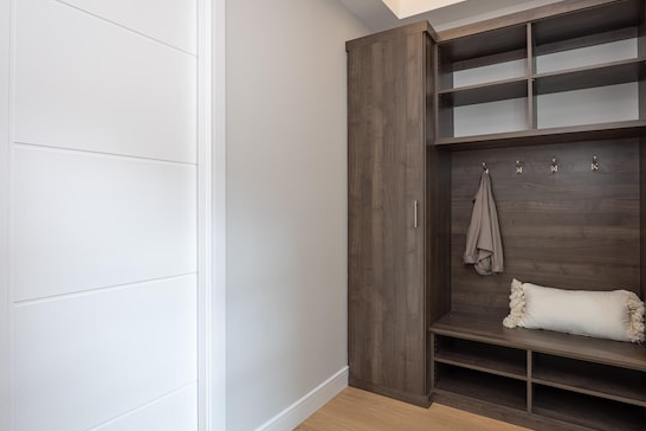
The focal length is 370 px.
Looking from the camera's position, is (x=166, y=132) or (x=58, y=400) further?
(x=166, y=132)

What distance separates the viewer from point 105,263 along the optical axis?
1320 millimetres

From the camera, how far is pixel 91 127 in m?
1.28

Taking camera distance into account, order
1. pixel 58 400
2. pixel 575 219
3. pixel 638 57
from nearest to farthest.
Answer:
pixel 58 400 → pixel 638 57 → pixel 575 219

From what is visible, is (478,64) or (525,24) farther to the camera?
(478,64)

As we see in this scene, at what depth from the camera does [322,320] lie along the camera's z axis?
2306mm

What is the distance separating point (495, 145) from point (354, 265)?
1225mm

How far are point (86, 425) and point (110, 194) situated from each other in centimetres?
77

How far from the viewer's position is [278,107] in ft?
6.47

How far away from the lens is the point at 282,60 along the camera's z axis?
78.3 inches

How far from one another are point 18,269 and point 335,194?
1637mm

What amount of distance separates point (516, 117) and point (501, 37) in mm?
525

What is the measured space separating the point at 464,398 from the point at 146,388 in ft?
5.64

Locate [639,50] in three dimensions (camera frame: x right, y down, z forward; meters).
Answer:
(1.80, -0.94, 2.01)

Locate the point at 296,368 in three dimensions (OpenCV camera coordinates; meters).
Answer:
(-0.14, 0.86, 2.10)

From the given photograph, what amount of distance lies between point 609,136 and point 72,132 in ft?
8.55

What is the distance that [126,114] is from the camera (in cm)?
137

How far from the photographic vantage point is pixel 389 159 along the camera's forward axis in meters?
2.32

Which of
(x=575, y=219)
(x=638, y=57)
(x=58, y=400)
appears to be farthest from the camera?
(x=575, y=219)

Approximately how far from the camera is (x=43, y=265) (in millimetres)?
1171

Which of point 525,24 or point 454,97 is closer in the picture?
point 525,24

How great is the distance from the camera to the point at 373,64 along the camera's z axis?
2.39 metres

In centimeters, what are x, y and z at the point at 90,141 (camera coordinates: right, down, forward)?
(-76, -24, 128)
